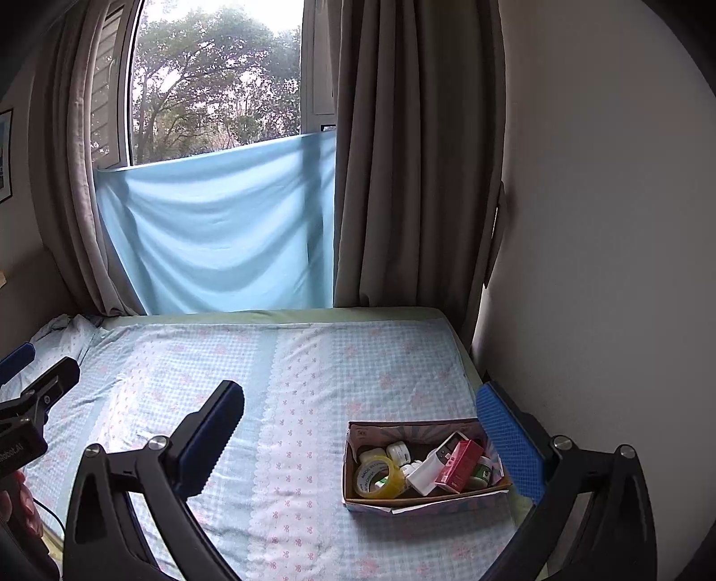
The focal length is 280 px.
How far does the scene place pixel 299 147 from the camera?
0.892 metres

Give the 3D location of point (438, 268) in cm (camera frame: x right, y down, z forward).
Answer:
(30.2, -13.8, 101.4)

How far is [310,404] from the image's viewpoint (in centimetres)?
67.1

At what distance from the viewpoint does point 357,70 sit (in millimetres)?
599

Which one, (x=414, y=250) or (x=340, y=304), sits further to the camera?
(x=340, y=304)

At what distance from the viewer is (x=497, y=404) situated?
3.72 inches

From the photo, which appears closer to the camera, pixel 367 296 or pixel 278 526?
pixel 278 526

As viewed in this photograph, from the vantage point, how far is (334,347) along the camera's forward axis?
84.5 cm

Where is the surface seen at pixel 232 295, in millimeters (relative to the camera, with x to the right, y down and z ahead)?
(-599, -44, 1203)

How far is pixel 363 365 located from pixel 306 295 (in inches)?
22.27

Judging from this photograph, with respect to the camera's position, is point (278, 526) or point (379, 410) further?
point (379, 410)

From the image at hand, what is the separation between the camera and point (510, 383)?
2.647 feet

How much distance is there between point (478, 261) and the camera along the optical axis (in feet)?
2.915

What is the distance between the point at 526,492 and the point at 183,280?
1423 mm

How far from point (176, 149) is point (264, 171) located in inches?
17.40

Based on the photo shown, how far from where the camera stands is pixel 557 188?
521 millimetres

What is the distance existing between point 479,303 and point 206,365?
98.7 cm

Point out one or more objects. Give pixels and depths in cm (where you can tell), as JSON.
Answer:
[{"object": "wall", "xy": [603, 267]}, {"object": "small open cardboard box", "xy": [394, 430], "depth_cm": 52.6}, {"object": "red carton", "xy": [461, 462], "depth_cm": 42.9}]
